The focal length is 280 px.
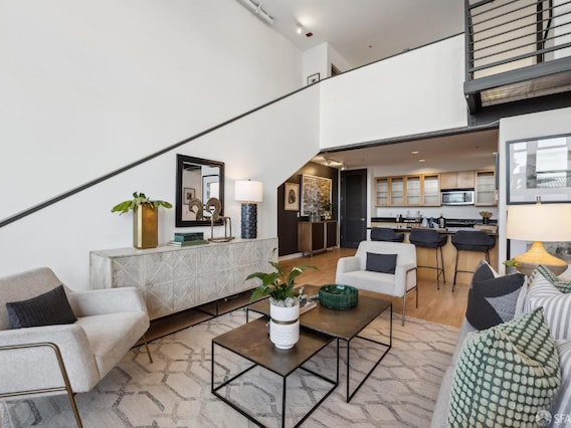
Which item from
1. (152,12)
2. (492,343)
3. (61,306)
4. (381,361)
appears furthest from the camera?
(152,12)

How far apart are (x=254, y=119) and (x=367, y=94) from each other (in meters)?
1.98

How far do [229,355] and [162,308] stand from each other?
85cm

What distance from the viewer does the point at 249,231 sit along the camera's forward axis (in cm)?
394

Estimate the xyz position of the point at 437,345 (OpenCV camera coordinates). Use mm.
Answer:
(1384, 1194, 2601)

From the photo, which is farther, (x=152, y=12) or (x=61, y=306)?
(x=152, y=12)

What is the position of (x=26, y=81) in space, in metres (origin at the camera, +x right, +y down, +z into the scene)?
(-2.21, -1.13, 2.38)

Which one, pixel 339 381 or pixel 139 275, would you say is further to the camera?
pixel 139 275

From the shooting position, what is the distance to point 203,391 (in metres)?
1.92

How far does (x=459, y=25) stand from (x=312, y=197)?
472 centimetres

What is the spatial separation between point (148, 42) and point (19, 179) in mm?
2071

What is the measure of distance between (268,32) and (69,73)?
374 centimetres

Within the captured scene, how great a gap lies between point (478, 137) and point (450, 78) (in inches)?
46.5

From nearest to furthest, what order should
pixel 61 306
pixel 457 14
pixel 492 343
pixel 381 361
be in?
1. pixel 492 343
2. pixel 61 306
3. pixel 381 361
4. pixel 457 14

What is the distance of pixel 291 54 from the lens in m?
5.86

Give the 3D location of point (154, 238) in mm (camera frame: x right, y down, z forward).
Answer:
(-1369, 257, 2935)

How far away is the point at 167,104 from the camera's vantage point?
3.43 metres

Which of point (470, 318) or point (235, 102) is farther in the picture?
point (235, 102)

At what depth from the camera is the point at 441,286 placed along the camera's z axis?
14.8 ft

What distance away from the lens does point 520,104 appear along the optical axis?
11.4 feet

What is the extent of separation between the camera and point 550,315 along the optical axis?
120cm

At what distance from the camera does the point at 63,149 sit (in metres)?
2.56

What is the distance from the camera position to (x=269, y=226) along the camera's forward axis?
4645mm
